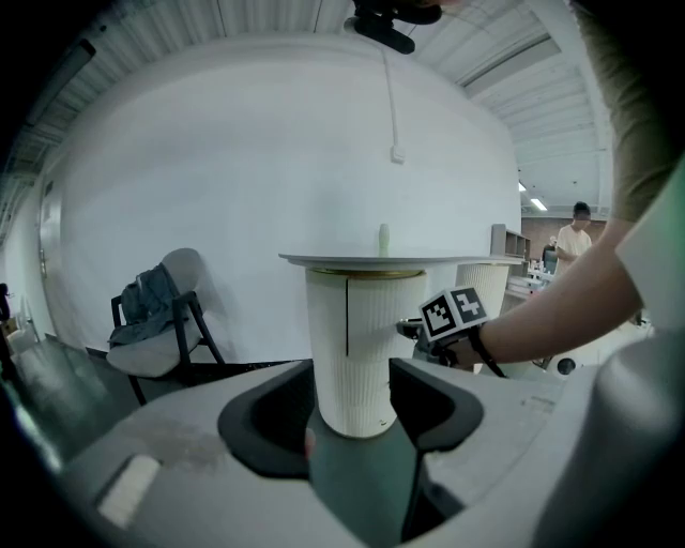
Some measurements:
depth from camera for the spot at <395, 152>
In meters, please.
0.799 m

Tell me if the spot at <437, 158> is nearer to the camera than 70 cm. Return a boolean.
false

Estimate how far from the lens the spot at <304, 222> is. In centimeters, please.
77.4 cm

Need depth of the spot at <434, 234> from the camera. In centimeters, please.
100.6 cm

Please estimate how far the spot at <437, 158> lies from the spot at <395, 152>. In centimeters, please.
37.8 cm

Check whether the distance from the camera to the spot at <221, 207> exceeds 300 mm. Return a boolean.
true

